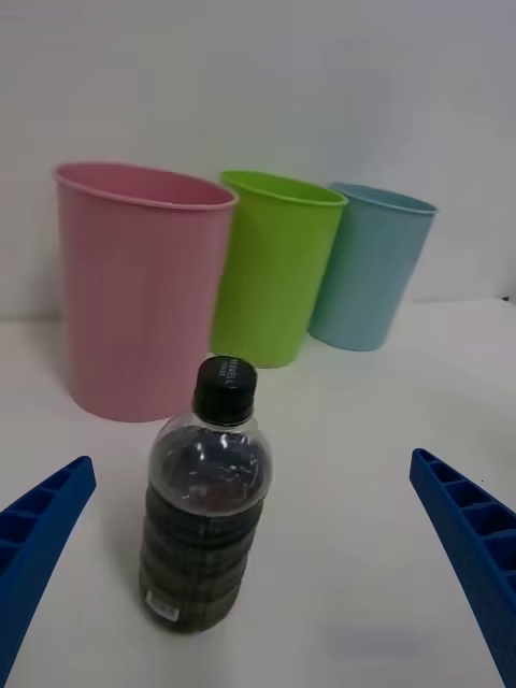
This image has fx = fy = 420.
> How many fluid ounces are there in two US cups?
16 fluid ounces
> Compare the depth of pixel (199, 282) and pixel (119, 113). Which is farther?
pixel (119, 113)
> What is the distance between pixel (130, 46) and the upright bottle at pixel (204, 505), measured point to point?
49.4 centimeters
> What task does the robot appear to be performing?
The robot appears to be reaching to grasp the bottle, possibly to place it in one of the bins.
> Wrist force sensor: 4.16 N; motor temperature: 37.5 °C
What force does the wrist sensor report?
4.16 N
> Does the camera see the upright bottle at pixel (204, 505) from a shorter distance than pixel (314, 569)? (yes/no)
yes
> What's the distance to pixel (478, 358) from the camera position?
71.8 centimeters
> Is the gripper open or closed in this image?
Open
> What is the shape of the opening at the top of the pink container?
Round
